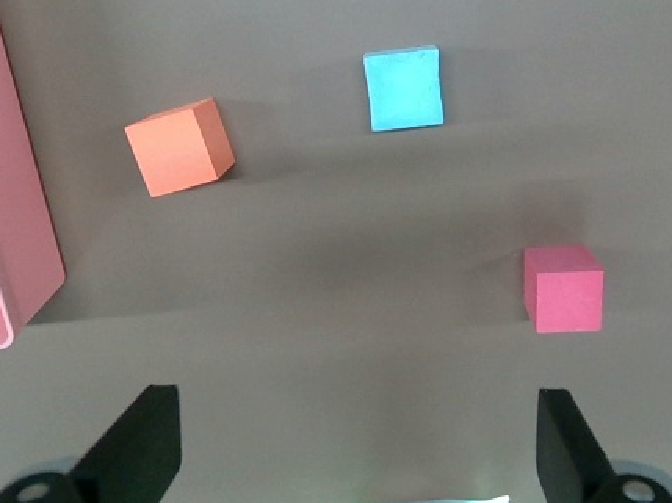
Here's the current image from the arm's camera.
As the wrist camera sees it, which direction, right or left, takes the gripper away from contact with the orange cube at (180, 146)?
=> right
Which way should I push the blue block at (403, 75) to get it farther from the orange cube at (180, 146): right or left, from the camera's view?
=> right
